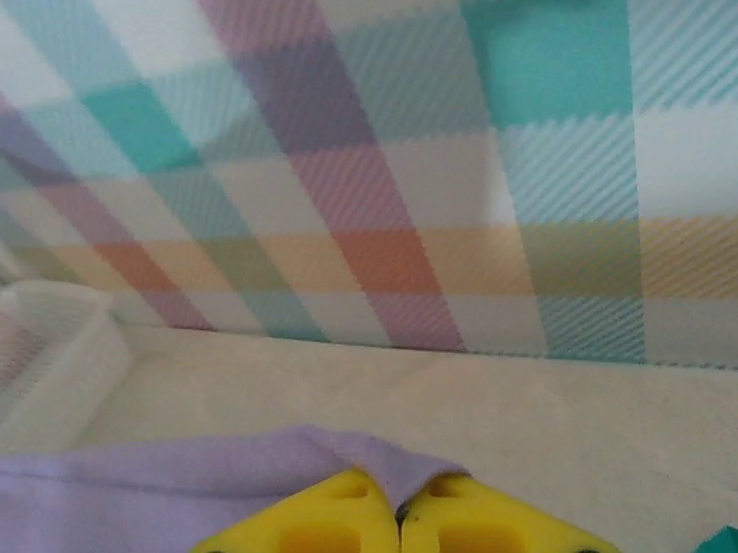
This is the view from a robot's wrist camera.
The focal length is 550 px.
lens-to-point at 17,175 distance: 0.61 m
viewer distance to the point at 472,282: 0.49 m
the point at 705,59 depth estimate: 0.29 m
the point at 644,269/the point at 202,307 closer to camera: the point at 644,269
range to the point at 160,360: 0.74 m
